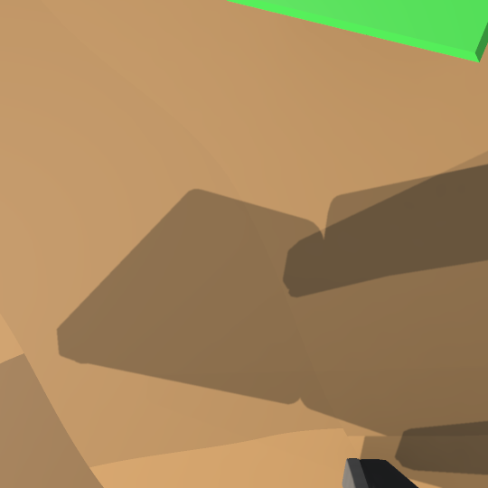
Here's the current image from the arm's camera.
Ignoring sideways offset, the spot at [126, 204] is ahead of the fingertips along the gripper's axis by 2.2 cm.
The lateral move that lines the hand up with the spot at [305, 382] is 3.3 cm right.
The planar move that aligns the end effector with the spot at [126, 204] is 0.1 cm left and 4.6 cm up.
The distance from the camera to the spot at [305, 382] comes out to 10.9 cm.
The gripper, to aim squarely at the spot at [305, 382], must move in the image up.
